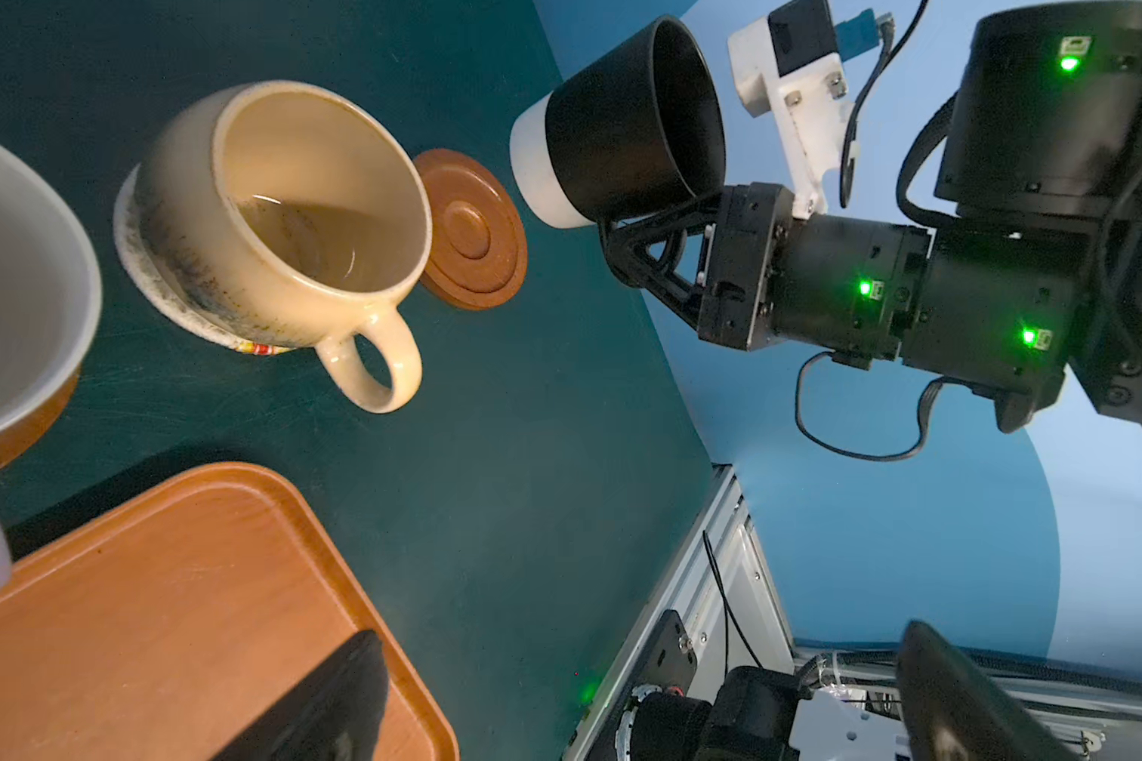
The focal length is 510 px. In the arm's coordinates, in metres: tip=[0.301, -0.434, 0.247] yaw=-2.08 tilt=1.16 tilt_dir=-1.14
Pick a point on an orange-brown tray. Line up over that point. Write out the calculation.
Orange-brown tray: pixel (160, 623)
Going straight down, the gripper lands at: (206, 601)
Gap right in the picture: about -0.014 m
Gap up in the picture: about -0.006 m
Picture right, in the arm's axes = (cos(yaw), sin(yaw)) = (cos(-2.08), sin(-2.08)) = (-0.487, -0.873)
Picture up, in the arm's axes = (-sin(yaw), cos(yaw)) = (0.873, -0.487)
Move = gap right * picture right + gap up * picture up = -0.014 * (-0.487, -0.873) + (-0.006) * (0.873, -0.487) = (0.002, 0.015) m
Target = tip + move = (0.301, -0.434) + (0.002, 0.015) = (0.303, -0.419) m
Distance to move = sqrt(0.002^2 + 0.015^2) = 0.015 m
Lined up before the move (within 0.02 m)? 0.015 < 0.02, so yes
